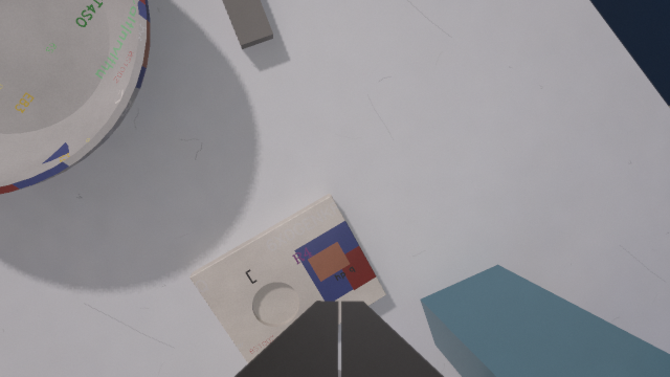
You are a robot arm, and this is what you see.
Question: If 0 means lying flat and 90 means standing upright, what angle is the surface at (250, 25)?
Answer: 0°

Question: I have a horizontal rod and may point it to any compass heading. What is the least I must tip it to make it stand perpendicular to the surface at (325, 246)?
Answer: 90°

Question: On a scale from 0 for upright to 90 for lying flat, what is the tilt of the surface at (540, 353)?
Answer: 0°

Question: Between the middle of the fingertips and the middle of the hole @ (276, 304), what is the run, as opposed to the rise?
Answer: 56 mm

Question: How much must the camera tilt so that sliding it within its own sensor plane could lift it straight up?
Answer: 77°

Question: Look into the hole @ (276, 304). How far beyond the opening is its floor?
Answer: 4 mm

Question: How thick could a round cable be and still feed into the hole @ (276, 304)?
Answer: 29 mm

